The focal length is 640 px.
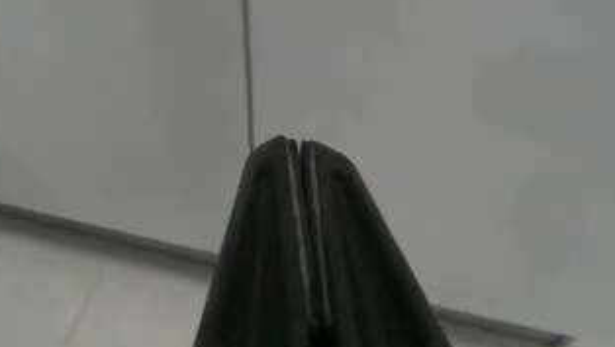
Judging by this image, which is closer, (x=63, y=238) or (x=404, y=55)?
(x=404, y=55)

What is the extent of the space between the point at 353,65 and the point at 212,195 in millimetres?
248

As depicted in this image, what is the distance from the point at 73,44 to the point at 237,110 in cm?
15.3

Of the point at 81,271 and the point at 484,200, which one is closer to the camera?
the point at 484,200

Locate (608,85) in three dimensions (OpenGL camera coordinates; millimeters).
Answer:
(213, 63, -481)

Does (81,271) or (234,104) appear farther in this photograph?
(81,271)

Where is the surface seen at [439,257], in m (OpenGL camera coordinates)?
(0.136, -0.088, -0.686)

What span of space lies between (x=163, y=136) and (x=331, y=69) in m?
0.195

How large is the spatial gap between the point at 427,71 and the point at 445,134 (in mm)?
70

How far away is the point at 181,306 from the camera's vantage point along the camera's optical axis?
80.6 cm

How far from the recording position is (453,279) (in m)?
0.708

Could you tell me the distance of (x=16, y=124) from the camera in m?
0.646

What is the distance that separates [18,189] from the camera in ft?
2.444

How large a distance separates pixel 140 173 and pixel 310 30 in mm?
280

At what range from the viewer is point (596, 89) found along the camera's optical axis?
0.486 metres

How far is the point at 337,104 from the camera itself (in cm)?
54.3

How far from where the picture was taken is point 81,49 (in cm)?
54.5

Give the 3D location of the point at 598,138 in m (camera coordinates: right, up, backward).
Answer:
(0.223, 0.027, -0.521)

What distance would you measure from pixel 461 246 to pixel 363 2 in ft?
0.989

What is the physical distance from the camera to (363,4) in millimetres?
462

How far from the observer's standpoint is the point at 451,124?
53.7 cm
